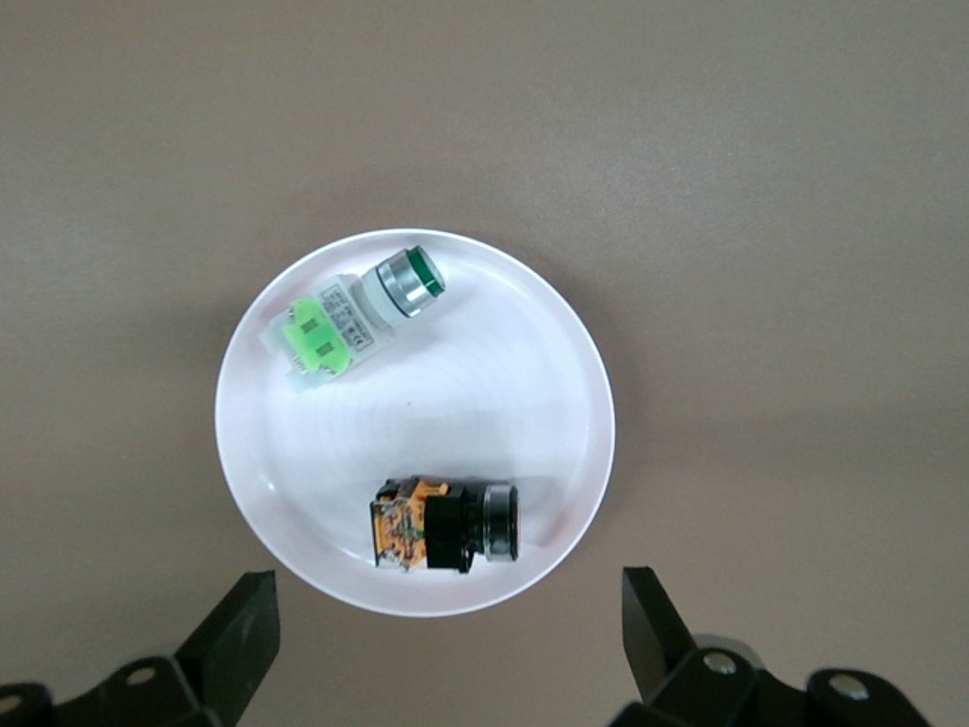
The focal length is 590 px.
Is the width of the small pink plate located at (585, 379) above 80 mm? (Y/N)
Y.
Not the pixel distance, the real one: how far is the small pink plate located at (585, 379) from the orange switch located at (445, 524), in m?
0.091
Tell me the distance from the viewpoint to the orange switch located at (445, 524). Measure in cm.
26.3
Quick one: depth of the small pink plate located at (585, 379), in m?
0.269
